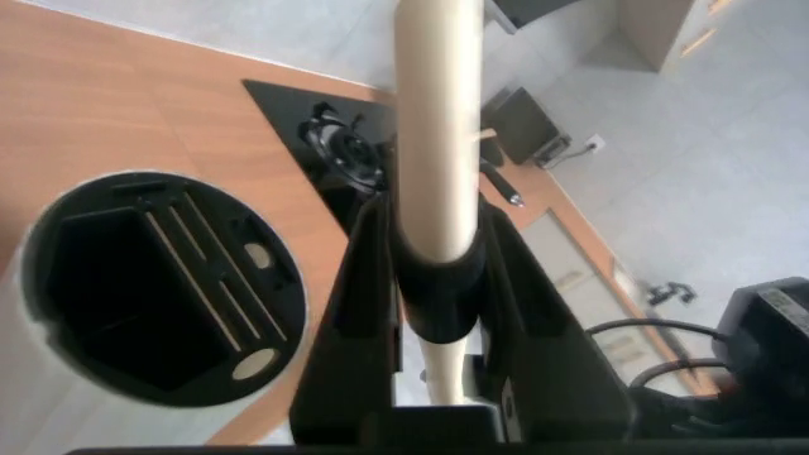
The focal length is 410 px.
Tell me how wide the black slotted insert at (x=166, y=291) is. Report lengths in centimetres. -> 12.7 centimetres
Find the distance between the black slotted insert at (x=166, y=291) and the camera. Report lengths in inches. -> 7.9 inches
